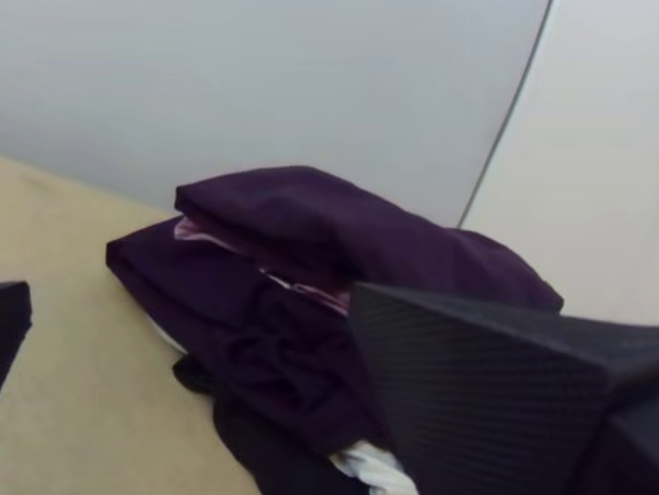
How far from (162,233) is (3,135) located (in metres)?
0.311

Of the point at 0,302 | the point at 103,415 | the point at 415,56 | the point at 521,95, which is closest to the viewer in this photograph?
the point at 0,302

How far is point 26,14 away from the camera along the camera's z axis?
0.454 m

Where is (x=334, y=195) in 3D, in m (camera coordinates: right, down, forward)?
(0.003, -0.033, 0.330)

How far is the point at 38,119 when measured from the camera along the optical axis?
1.680 ft

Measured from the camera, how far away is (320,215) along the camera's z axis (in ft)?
0.970

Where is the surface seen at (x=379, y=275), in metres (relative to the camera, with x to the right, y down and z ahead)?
(0.027, 0.015, 0.282)

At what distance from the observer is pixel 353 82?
642mm

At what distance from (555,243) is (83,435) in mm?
657

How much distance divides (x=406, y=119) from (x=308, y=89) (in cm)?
15.3

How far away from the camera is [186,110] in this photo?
0.576m

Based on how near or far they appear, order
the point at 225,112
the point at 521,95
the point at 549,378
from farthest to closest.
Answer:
the point at 521,95 → the point at 225,112 → the point at 549,378

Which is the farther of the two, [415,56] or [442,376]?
[415,56]

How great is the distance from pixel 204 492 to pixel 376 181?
1.768 feet

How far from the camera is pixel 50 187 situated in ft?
1.505

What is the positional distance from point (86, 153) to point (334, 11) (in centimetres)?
34.8

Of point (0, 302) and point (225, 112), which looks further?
point (225, 112)

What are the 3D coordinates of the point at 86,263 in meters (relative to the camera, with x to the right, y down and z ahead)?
(-0.189, 0.016, 0.377)

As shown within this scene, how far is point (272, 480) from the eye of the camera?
0.269m

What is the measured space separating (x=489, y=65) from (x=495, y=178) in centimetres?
17.3

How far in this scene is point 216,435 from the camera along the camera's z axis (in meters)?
0.287

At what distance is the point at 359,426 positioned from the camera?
11.53 inches

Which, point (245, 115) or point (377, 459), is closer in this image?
point (377, 459)
